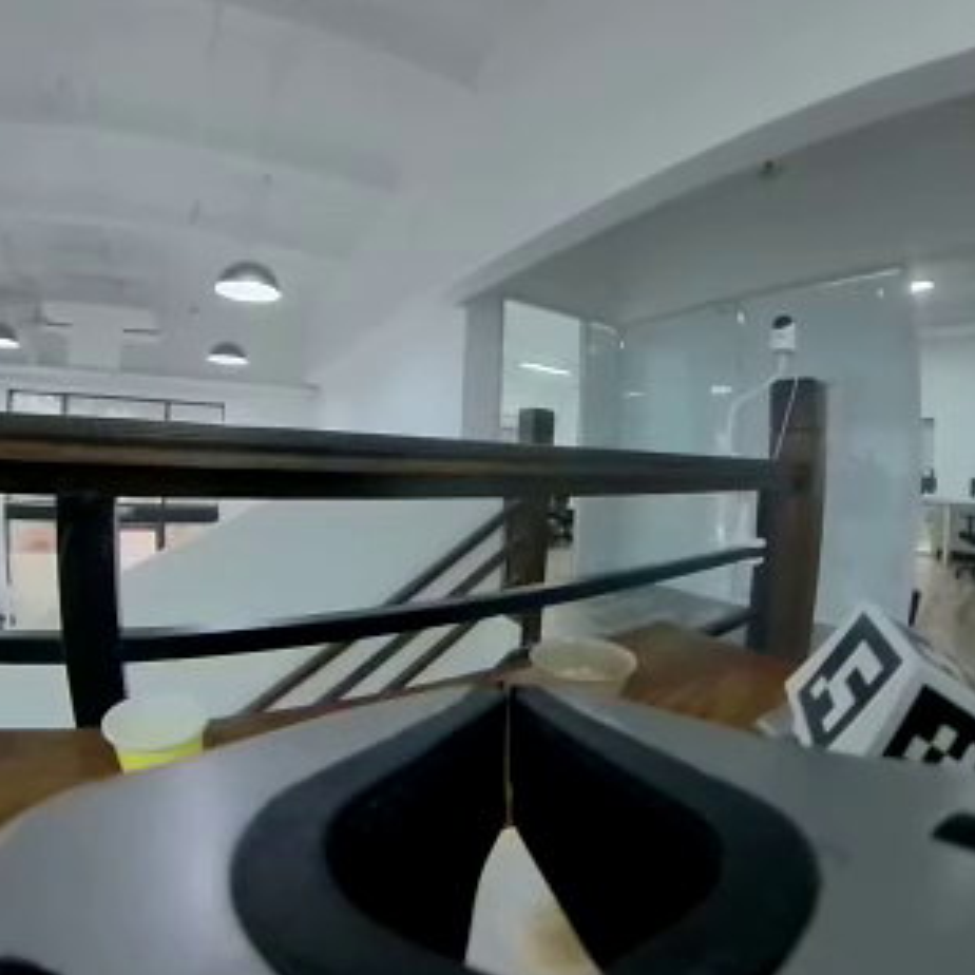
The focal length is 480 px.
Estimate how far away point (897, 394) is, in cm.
254.5
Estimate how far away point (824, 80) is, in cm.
114.8
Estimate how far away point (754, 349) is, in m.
3.400
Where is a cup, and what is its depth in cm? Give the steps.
Location: (571, 663)
Edges: (530, 655), (630, 673)
Span in pixels = √((630 − 530)² + (673 − 655)²) = 102 px
Real span ≈ 11.5 cm
Distance = focal length × real span / span in pixels = 480 × 11.5 / 102 = 54.1 cm
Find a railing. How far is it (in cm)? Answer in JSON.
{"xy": [83, 460], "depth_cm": 38.5}
